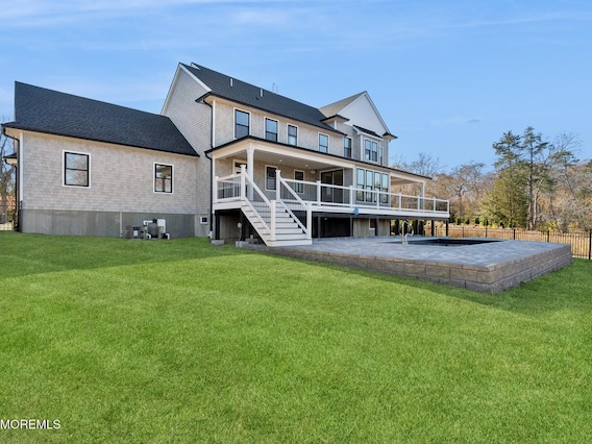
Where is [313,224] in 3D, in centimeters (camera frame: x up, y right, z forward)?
(-12, 83, 1575)

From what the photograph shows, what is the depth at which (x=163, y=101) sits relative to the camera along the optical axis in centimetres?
1816

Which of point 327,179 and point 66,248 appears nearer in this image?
point 66,248

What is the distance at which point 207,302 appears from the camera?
455 cm

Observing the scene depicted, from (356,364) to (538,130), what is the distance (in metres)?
40.7

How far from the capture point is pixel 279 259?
8.30 metres

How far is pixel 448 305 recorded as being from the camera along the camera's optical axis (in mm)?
4730

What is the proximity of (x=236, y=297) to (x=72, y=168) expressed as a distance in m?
11.5

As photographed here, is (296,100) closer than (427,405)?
No

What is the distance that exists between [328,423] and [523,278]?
6.81 meters

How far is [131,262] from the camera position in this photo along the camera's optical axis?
286 inches

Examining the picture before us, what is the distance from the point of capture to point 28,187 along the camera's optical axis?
37.8ft

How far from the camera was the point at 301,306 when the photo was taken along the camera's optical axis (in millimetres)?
4513

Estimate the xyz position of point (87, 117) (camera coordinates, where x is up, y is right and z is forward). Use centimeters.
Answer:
(459, -916, 1393)

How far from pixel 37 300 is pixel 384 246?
27.1 ft

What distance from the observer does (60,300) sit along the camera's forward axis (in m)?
4.44

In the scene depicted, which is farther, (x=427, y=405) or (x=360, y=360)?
(x=360, y=360)

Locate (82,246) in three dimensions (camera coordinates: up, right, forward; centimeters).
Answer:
(-69, -606, 904)

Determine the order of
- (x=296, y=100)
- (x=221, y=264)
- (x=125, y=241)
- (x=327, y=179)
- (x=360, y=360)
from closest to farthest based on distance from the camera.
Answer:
(x=360, y=360) < (x=221, y=264) < (x=125, y=241) < (x=327, y=179) < (x=296, y=100)

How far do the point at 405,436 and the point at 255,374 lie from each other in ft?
4.17

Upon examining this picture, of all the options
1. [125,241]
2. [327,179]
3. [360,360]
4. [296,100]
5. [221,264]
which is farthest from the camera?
[296,100]

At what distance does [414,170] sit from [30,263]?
43.3 meters

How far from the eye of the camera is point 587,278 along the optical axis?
819cm
